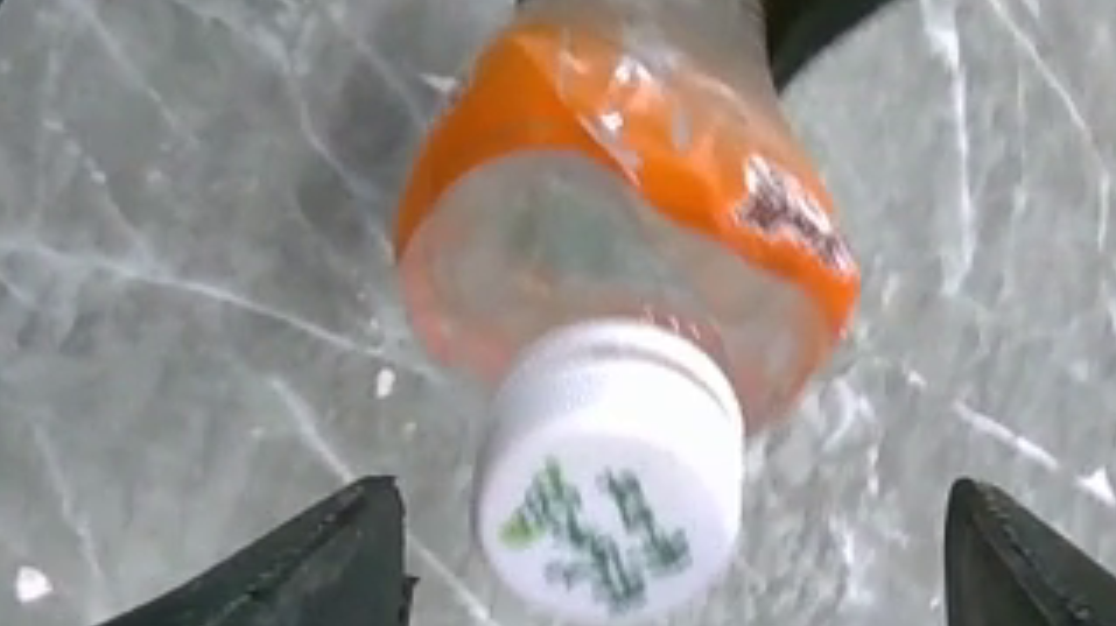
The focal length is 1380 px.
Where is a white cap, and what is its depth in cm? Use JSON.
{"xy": [610, 466], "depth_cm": 15.1}
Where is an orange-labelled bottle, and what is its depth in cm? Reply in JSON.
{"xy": [627, 257], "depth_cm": 18.3}
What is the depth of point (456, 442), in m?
0.414
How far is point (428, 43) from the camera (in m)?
0.399
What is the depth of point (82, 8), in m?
0.353
